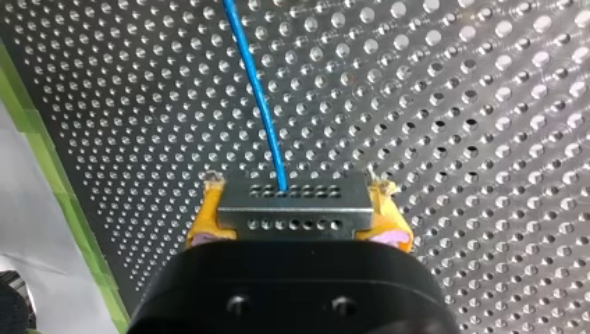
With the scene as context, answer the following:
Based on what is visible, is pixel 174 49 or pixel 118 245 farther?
pixel 118 245

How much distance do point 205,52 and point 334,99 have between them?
0.113 m

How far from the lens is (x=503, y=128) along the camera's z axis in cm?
27.4

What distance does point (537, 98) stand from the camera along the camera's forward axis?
0.257 metres

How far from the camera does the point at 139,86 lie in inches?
14.99

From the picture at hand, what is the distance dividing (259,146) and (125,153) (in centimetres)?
16.0

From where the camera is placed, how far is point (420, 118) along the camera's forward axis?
11.50 inches

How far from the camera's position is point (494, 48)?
9.98 inches

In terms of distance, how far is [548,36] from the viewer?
240mm

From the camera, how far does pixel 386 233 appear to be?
11.4 centimetres

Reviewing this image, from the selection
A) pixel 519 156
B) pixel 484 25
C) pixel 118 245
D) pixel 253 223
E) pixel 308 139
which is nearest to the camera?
pixel 253 223

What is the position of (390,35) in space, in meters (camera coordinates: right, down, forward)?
(0.063, -0.089, 0.274)

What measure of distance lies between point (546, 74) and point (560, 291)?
16.9 centimetres

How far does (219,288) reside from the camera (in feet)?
0.254

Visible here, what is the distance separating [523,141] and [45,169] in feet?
1.662

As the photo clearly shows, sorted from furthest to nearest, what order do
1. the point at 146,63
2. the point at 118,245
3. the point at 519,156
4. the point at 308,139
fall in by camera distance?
1. the point at 118,245
2. the point at 146,63
3. the point at 308,139
4. the point at 519,156

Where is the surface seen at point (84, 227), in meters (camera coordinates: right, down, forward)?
(-0.267, 0.071, 0.534)

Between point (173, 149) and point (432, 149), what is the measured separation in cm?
23.9

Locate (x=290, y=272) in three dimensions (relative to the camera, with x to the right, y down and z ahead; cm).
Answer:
(-0.1, 1.9, 8.1)

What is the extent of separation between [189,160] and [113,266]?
0.804 ft

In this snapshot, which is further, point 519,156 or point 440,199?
point 440,199

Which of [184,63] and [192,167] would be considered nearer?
[184,63]

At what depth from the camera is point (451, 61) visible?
0.267 m
